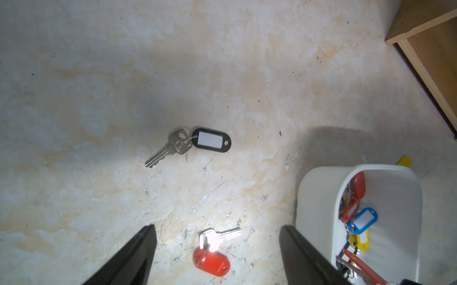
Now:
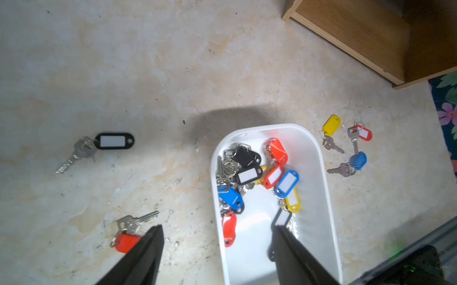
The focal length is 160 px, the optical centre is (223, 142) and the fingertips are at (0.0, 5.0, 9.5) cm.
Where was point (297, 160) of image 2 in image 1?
[381, 200]
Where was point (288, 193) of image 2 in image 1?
[362, 230]
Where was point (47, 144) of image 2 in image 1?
[138, 128]
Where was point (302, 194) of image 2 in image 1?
[374, 234]
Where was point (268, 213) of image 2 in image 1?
[338, 246]
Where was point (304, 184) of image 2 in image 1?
[378, 224]
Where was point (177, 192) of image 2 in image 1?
[261, 210]
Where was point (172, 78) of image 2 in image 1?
[277, 79]
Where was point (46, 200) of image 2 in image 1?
[129, 196]
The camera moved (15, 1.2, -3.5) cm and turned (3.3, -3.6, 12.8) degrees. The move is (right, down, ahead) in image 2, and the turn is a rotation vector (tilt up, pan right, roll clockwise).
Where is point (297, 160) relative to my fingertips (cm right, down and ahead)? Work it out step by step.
Same point in image 1: (381, 200)
Lens distortion: small
Without the rotation = (381, 200) rotated by (-3.3, 3.6, -12.8) degrees = (416, 174)
Shift in x = 416 - 297 = 119 px
Pixels from centre = 416 - 223 = 193 px
Depth = (focal length * move right - pixels from centre * move ahead) / shift = (160 * 15 - 193 * (-3.5)) / 119 = (2400 - (-675.5)) / 119 = 3075.5 / 119 = 25.8 cm
Right of the camera: about 12.0 cm
Down from the camera: about 2.7 cm
Offset = (right, down, depth) - fingertips = (12.0, 2.7, 25.8) - (0.0, 5.0, 9.5) = (12.0, -2.3, 16.3) cm
If I closed now, would that point be between the fingertips? no
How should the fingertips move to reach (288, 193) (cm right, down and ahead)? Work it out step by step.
Same point in image 1: (362, 230)
Lens distortion: small
Without the rotation = (362, 230) rotated by (-3.3, 3.6, -12.8) degrees = (404, 211)
Shift in x = 404 - 288 = 116 px
Pixels from centre = 404 - 223 = 181 px
Depth = (focal length * move right - pixels from centre * move ahead) / shift = (160 * 15 - 181 * (-3.5)) / 116 = (2400 - (-633.5)) / 116 = 3033.5 / 116 = 26.2 cm
Right of the camera: about 10.6 cm
Down from the camera: about 7.8 cm
Offset = (right, down, depth) - fingertips = (10.6, 7.8, 26.2) - (0.0, 5.0, 9.5) = (10.6, 2.8, 16.7) cm
If I closed now, would that point be between the fingertips? no
